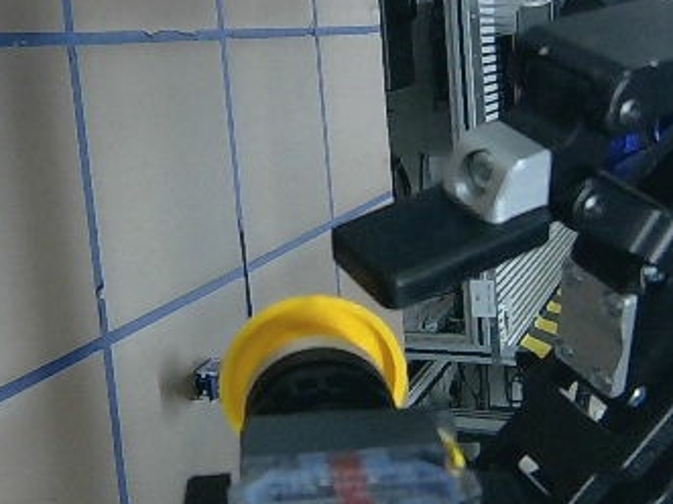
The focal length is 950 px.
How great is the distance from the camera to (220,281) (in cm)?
92.7

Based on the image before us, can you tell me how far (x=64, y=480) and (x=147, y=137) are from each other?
0.284 m

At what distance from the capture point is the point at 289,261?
3.526 ft

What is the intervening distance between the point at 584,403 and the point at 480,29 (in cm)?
166.3

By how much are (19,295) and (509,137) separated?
51.4cm

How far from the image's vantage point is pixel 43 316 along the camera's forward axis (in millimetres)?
685

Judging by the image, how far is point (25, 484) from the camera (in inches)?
26.62

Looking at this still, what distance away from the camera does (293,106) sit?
1.065 m

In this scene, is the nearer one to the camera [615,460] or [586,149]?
[586,149]

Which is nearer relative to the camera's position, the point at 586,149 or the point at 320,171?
the point at 586,149

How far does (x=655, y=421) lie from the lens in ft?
0.809

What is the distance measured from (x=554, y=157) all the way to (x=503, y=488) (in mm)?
96

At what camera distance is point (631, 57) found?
8.59 inches

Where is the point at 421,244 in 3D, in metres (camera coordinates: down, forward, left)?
(-0.002, 0.219, -0.019)

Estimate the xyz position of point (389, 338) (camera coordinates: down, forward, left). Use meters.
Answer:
(0.018, 0.201, -0.011)

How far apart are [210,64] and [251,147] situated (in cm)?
11.1

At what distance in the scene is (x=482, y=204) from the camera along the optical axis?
21.8cm

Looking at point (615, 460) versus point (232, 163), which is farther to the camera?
point (232, 163)

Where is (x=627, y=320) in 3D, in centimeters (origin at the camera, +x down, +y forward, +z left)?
(1.6, 23.2, -6.9)

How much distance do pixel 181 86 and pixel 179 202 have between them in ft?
0.344

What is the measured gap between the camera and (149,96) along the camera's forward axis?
2.616ft

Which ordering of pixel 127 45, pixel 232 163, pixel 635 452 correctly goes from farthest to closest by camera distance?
pixel 232 163 → pixel 127 45 → pixel 635 452

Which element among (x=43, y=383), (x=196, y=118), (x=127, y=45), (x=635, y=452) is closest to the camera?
(x=635, y=452)
